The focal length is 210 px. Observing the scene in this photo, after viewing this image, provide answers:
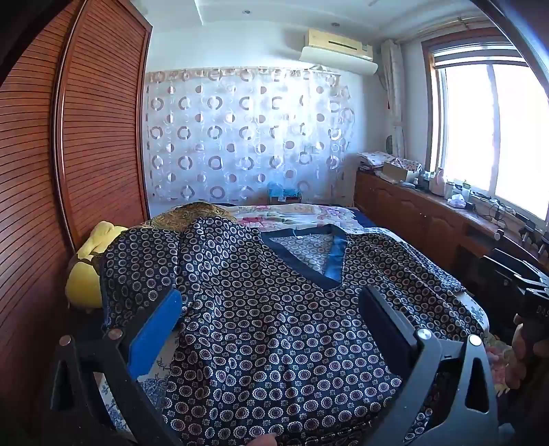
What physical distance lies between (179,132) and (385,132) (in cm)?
220.8

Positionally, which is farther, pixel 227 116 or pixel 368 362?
pixel 227 116

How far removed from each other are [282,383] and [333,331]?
10.2 cm

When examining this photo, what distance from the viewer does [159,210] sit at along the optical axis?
2.028 meters

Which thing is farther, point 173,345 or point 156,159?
point 156,159

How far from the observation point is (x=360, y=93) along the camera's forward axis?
1.786m

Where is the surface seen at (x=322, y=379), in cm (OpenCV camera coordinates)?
(5.9, 16.4, 18.6)

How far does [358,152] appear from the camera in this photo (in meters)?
2.050

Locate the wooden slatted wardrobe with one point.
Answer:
(69, 154)

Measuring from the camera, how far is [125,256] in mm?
288

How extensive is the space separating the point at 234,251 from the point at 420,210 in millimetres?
1520

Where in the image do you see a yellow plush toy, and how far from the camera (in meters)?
[89,271], 0.458 meters

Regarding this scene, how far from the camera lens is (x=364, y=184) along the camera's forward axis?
2.025 m

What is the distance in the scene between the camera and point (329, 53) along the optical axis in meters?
1.407

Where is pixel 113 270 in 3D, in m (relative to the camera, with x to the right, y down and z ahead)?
(-0.241, 0.062, 0.259)

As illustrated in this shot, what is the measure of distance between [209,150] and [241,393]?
203.0 centimetres

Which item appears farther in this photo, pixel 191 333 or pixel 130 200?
pixel 130 200

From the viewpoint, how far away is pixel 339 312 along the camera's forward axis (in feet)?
0.940

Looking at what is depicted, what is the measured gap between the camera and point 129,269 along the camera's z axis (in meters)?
0.271
